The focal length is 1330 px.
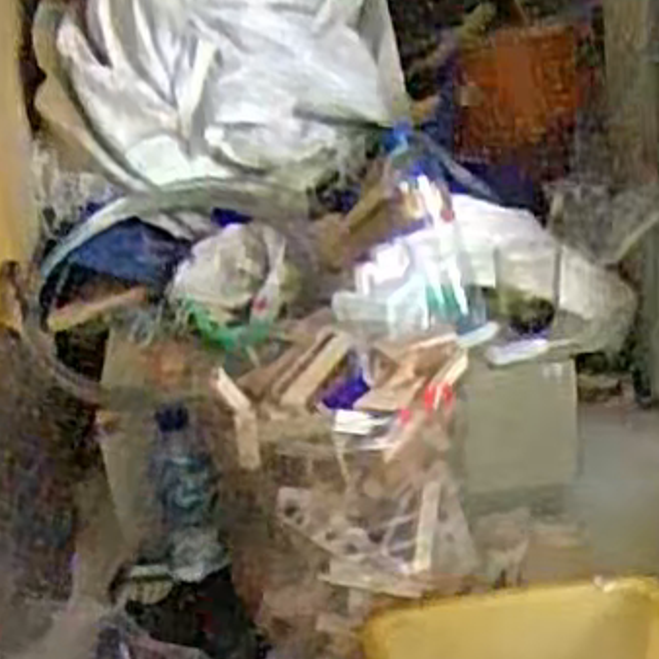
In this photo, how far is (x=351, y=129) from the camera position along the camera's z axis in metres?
1.62

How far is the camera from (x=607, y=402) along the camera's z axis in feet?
5.41

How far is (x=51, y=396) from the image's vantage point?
4.698ft

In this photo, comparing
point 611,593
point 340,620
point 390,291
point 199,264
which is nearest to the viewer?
point 611,593

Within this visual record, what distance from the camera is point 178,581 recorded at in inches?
54.01

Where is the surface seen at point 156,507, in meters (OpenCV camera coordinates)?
(-0.184, 0.190, 1.404)

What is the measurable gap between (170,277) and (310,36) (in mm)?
313

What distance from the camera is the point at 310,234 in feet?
4.98

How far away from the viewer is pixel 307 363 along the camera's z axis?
3.851 feet

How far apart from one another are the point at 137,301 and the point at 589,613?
0.65 metres

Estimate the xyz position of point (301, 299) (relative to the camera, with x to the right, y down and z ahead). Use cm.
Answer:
(-3.0, -3.1, 143.4)

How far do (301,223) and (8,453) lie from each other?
1.364ft

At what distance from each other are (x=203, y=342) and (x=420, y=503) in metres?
0.39

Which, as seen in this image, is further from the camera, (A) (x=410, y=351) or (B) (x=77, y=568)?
(B) (x=77, y=568)

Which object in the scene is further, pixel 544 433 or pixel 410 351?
pixel 544 433

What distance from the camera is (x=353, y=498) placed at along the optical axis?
1.14 m

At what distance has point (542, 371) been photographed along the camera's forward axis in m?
1.36

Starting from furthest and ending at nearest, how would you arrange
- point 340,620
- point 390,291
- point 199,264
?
point 199,264, point 390,291, point 340,620

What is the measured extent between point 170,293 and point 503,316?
37.5cm

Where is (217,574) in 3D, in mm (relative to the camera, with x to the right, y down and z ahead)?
(-117, 254, 1363)

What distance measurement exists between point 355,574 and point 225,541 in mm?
249

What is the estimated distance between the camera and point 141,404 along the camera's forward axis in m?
1.41

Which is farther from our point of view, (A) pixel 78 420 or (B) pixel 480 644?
(A) pixel 78 420
